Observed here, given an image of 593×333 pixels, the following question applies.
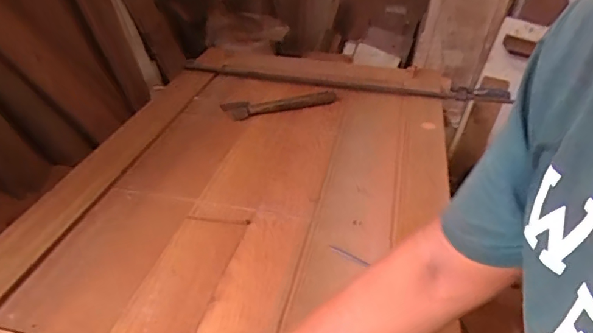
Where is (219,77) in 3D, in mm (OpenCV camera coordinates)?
(-235, -273, 1378)

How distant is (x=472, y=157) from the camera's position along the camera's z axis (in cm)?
222.1

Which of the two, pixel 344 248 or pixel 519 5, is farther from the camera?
pixel 519 5

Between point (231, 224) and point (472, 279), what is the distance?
534 mm

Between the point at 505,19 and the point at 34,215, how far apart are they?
85.75 inches

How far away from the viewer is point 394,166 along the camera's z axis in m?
1.085

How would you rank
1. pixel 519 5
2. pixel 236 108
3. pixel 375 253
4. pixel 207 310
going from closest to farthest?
pixel 207 310
pixel 375 253
pixel 236 108
pixel 519 5

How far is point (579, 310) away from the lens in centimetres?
26.9

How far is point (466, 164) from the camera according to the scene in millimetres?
2200

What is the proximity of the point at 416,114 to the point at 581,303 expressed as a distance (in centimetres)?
103.5

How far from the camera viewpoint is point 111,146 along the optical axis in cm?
107.2

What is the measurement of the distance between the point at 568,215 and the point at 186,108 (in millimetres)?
1159

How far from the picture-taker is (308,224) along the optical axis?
89.2 cm

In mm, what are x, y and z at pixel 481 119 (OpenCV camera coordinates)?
(946, -242, 2302)

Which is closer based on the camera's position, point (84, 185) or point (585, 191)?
point (585, 191)

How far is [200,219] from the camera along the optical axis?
2.933ft

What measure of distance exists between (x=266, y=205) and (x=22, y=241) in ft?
1.526

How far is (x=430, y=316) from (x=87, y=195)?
2.649 feet

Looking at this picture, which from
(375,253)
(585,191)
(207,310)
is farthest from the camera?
(375,253)

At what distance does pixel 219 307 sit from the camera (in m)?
0.724

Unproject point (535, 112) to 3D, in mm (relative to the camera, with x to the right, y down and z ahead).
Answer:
(162, -36, 306)

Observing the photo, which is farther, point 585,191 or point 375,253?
point 375,253

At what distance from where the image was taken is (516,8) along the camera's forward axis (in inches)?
86.15
